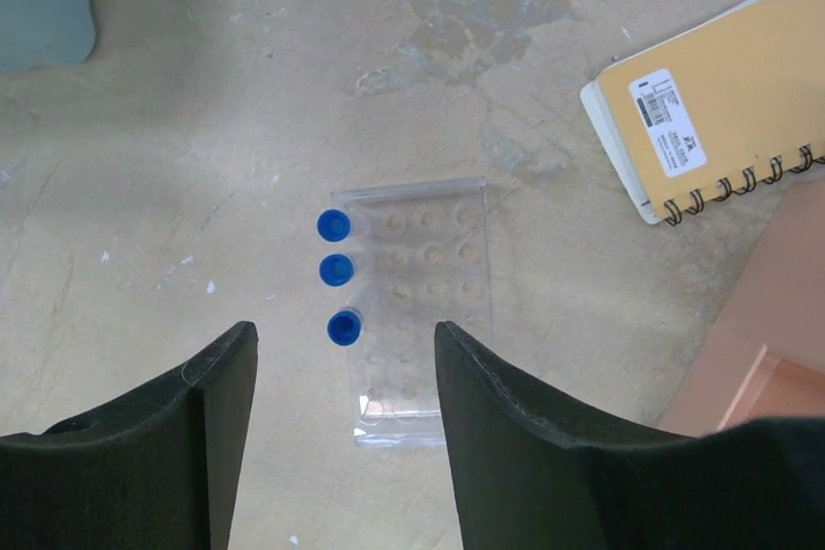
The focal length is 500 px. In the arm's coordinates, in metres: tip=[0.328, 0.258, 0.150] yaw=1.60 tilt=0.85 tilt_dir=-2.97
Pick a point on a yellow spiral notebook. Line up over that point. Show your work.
Yellow spiral notebook: pixel (711, 109)
Going straight down, the gripper lands at: (386, 293)
Gap right in the picture ≈ 0.158 m
Gap up in the picture ≈ 0.091 m
Picture right, in the arm's axes = (cos(yaw), sin(yaw)) = (cos(1.60), sin(1.60)) = (-0.029, 1.000)
Picture up, in the arm's axes = (-sin(yaw), cos(yaw)) = (-1.000, -0.029)
Move = gap right * picture right + gap up * picture up = 0.158 * (-0.029, 1.000) + 0.091 * (-1.000, -0.029) = (-0.096, 0.155) m
New position = tip + move = (0.328, 0.258) + (-0.096, 0.155) = (0.232, 0.413) m
Length of the move = sqrt((-0.096)^2 + 0.155^2) = 0.182 m
Lined up before moving (within 0.02 m)? 0.182 >= 0.02, so no
